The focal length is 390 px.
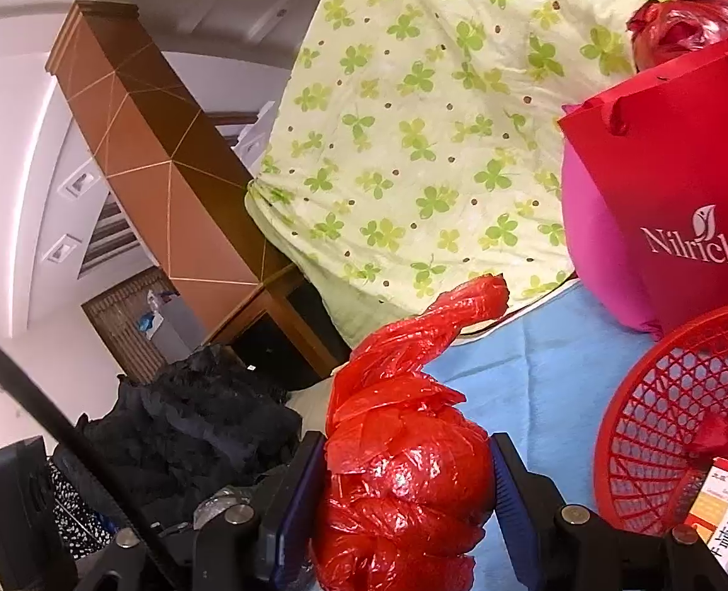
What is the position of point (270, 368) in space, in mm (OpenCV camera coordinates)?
(-348, 265, 1388)

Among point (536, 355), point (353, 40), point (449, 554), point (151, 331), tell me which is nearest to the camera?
point (449, 554)

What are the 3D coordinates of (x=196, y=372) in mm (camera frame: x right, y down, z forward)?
(-586, 251, 1235)

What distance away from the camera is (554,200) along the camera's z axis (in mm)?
932

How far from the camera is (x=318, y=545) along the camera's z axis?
9.4 cm

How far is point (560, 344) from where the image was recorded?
60.5 centimetres

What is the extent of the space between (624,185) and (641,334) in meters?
0.269

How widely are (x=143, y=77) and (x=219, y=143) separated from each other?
0.502 metres

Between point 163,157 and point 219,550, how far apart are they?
1462 mm

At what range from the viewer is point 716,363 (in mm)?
217

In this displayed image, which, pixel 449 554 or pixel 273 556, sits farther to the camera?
pixel 449 554

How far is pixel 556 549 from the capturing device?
6.0cm

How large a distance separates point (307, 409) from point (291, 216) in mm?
655

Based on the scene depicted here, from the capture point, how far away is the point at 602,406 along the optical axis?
0.406 m

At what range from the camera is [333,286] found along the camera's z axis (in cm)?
134.8

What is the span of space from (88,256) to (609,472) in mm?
4764

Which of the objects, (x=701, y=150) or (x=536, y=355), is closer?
(x=701, y=150)

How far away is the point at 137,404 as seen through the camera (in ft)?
3.077

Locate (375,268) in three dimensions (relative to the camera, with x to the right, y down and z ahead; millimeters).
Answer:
(36, -84, 1183)

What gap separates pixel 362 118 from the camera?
3.761 feet

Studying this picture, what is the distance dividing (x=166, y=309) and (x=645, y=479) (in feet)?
14.670

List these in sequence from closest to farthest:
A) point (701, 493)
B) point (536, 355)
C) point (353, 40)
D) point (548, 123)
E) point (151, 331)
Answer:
point (701, 493) → point (536, 355) → point (548, 123) → point (353, 40) → point (151, 331)
